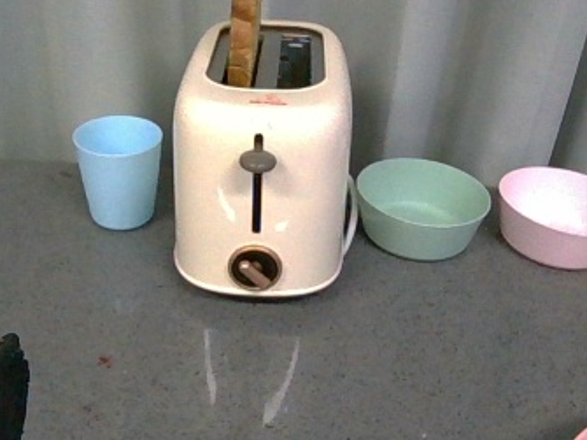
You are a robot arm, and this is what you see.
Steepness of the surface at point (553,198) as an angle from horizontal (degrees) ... 50
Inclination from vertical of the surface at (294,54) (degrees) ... 85
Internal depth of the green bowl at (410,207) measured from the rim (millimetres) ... 38
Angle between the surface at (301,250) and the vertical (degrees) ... 2
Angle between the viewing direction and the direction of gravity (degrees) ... 58
